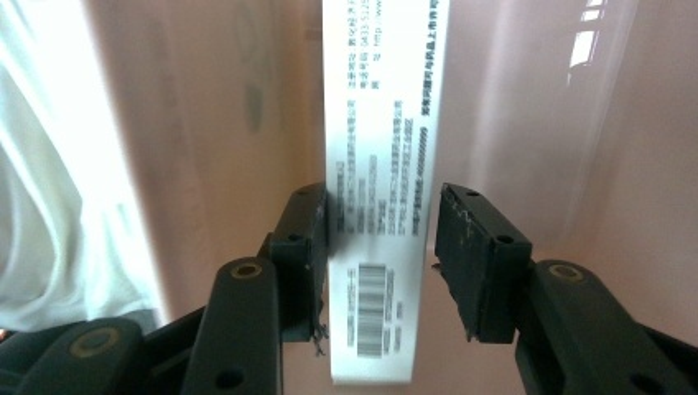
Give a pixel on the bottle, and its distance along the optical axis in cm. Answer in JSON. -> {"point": null, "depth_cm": null}
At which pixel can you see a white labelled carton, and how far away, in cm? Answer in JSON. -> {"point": [386, 124], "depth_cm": 9.0}
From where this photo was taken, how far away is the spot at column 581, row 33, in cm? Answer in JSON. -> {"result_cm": 15.5}
